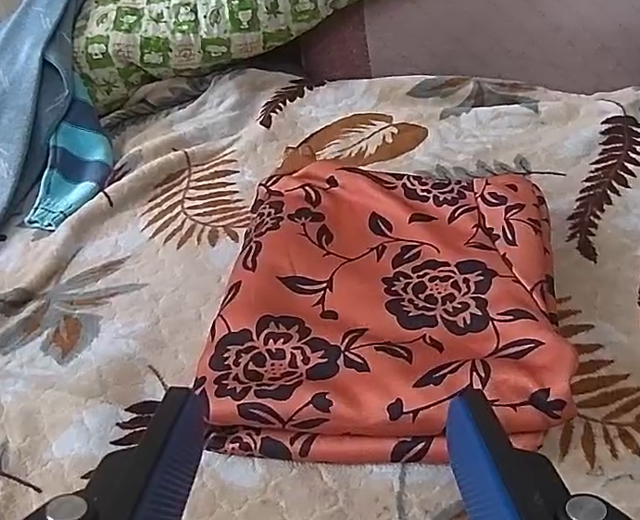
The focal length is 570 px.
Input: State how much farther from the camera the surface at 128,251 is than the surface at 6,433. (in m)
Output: 0.158
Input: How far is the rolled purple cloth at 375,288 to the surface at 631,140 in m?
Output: not in frame
